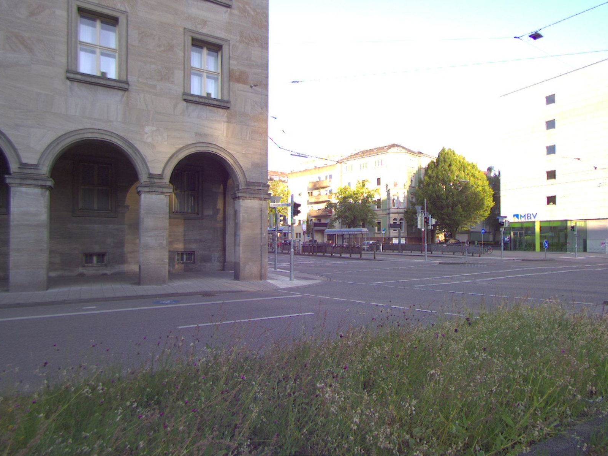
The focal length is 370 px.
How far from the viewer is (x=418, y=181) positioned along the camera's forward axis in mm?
67202

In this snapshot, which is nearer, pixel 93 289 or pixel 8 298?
pixel 8 298

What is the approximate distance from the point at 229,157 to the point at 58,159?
674 centimetres

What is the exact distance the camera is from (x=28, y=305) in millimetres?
9571

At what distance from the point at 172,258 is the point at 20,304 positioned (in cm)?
730

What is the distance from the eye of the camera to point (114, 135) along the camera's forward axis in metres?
12.6

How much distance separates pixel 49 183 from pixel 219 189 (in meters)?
7.14

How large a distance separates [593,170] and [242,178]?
4996cm

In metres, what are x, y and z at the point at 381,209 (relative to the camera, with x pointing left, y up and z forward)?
(-13.41, 3.10, 64.91)

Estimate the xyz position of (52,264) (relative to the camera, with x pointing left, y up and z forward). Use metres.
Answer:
(9.75, -1.37, 14.51)

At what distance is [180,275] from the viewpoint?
49.3ft

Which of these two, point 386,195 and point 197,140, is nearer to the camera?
point 197,140

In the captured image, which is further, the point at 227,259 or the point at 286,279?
the point at 227,259

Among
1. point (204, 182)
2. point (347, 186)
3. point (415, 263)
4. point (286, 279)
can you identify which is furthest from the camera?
point (347, 186)

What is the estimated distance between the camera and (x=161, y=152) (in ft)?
43.8

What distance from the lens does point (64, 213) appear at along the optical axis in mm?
14767

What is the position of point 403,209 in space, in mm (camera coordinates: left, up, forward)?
(-16044, 2833, 60516)

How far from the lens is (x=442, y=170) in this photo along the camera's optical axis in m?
56.1

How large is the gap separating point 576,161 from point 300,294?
2038 inches

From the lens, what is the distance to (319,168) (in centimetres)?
7577

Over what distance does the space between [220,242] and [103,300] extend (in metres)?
7.78

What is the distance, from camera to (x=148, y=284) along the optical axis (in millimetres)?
12687

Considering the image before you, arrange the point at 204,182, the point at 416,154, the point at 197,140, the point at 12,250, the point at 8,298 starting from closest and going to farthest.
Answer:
the point at 8,298
the point at 12,250
the point at 197,140
the point at 204,182
the point at 416,154
